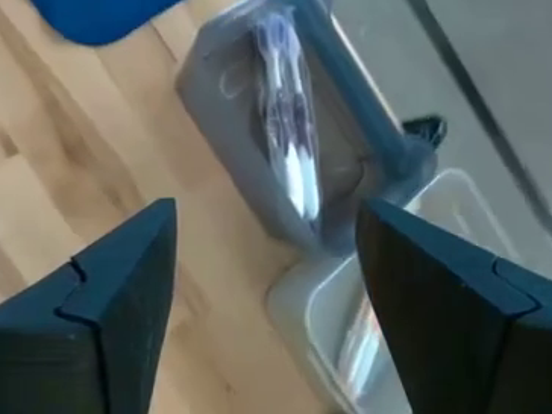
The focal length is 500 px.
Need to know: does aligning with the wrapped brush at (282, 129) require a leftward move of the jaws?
No
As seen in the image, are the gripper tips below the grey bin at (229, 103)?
Yes
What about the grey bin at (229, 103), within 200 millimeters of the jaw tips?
No
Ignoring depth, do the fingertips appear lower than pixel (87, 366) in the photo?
No
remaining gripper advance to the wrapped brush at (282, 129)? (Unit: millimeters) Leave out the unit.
289
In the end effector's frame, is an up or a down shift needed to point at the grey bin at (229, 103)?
down
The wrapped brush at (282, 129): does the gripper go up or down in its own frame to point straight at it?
down
